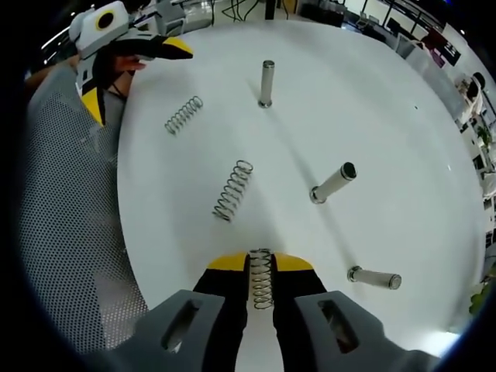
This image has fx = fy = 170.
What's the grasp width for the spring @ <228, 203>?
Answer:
Best guess: 1.8 centimeters.
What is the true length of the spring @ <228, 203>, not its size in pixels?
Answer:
5.6 centimeters or so.
